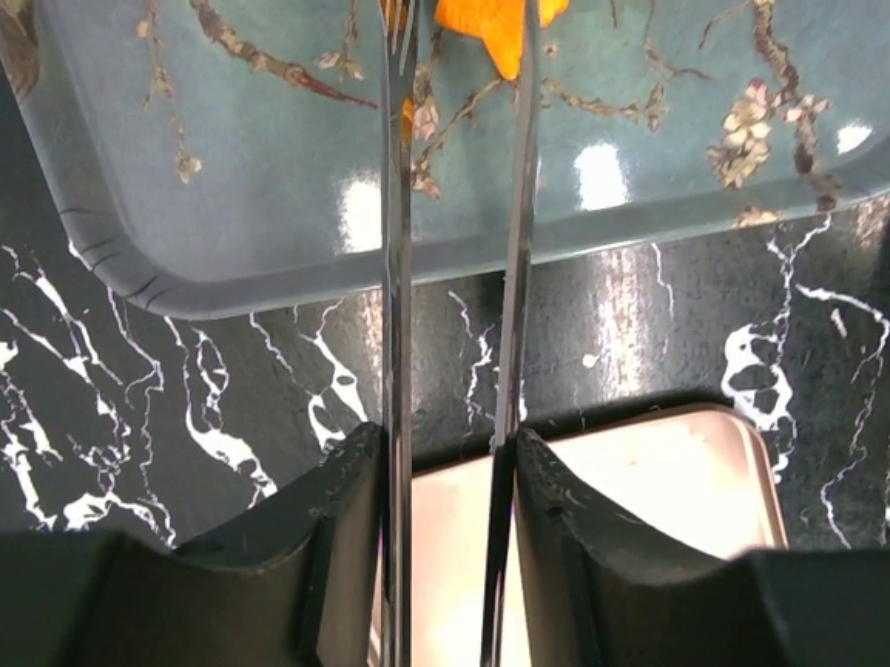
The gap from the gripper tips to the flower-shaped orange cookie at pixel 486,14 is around 0.130 m.
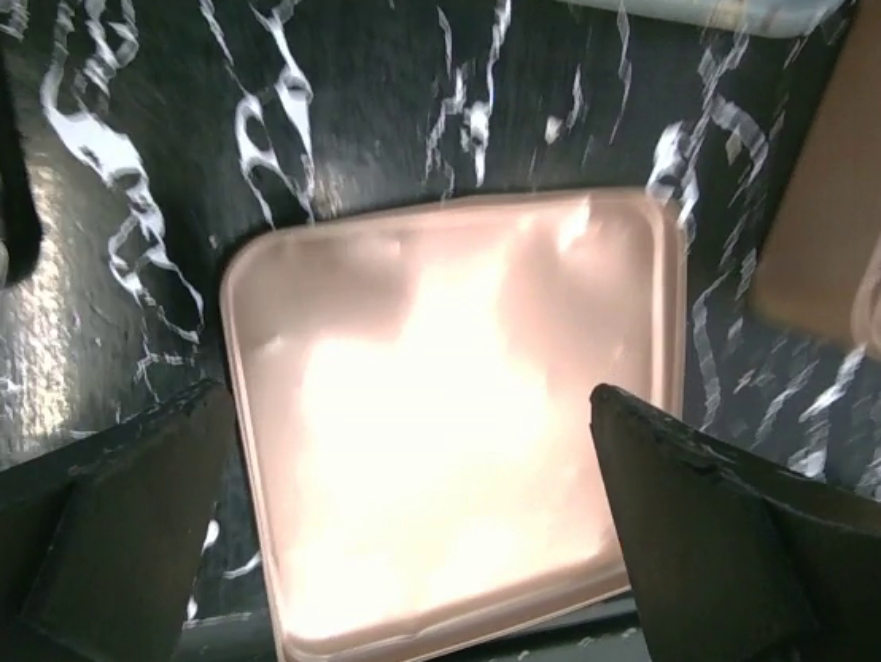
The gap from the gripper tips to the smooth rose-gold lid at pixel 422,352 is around 0.090 m.
